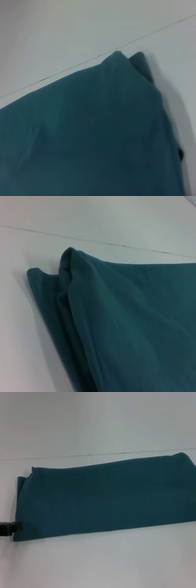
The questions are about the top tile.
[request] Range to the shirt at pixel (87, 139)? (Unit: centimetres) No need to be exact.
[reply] 28 centimetres
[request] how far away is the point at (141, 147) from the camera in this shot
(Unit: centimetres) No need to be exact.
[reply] 24 centimetres
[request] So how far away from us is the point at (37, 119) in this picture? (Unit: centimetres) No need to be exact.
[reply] 34 centimetres
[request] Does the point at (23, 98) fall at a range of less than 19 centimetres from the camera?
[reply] no
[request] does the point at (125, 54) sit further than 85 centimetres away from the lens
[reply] no
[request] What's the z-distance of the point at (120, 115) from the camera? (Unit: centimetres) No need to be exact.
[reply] 27 centimetres
